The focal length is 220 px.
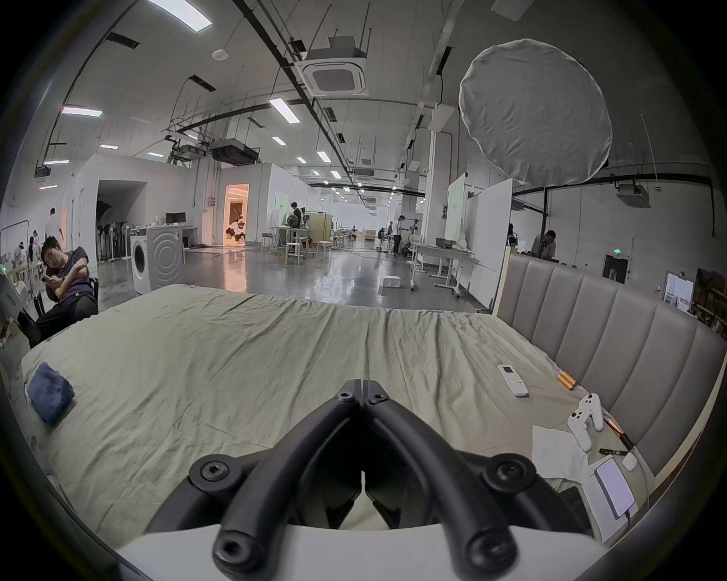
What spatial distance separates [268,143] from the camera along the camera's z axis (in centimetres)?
601.4

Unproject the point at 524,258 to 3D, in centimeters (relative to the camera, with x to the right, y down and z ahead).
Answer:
(76.4, -15.3, 83.3)

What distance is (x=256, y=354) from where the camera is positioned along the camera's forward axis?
543 millimetres

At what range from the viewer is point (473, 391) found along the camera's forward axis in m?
0.47

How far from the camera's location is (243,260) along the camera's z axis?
462.1cm

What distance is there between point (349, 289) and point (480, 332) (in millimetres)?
2442

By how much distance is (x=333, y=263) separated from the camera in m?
5.01

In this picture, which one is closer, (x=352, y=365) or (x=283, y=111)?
(x=352, y=365)

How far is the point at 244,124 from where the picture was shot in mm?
4876

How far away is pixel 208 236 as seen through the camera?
239.34 inches

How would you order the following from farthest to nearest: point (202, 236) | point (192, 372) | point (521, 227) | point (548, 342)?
point (521, 227) > point (202, 236) > point (548, 342) > point (192, 372)

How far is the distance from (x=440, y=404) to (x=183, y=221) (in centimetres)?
818.5

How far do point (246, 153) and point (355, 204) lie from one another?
13.699 feet

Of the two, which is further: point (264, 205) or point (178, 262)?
point (264, 205)

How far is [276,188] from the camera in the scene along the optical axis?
649.0 centimetres

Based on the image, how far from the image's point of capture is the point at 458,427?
0.36m

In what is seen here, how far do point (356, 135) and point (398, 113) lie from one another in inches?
73.88

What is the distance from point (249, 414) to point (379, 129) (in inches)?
311.96

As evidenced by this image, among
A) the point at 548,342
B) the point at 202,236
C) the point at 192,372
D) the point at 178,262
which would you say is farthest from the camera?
the point at 202,236

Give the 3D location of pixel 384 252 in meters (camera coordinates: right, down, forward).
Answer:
(0.682, -1.284, 6.994)

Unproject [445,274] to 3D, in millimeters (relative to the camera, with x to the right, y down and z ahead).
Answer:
(1964, -406, 4904)

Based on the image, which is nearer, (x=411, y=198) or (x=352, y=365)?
(x=352, y=365)

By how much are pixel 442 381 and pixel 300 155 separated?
8701 mm
